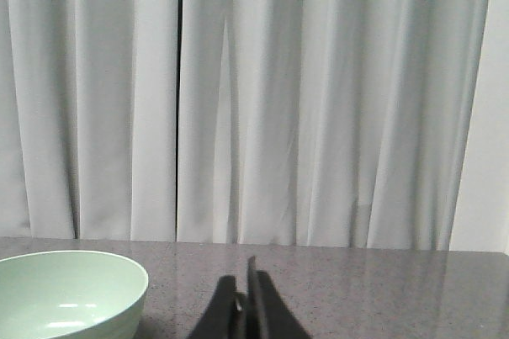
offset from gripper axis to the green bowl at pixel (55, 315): Left 8.5 inches and down 9.2 inches
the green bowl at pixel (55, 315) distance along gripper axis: 12.1 inches
